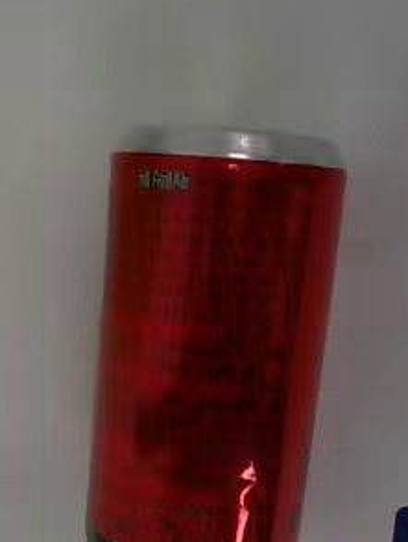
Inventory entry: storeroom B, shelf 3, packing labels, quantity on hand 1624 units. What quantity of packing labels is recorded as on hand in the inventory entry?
The recorded quantity on hand is 1624 units.

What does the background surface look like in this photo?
A plain grey surface.

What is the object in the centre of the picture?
It is a red metallic can.

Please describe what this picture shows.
The picture shows a shiny red can with a silver rim against a plain grey background, with a small part of a dark blue object visible at the lower right edge.

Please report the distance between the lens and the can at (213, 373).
About 149 mm

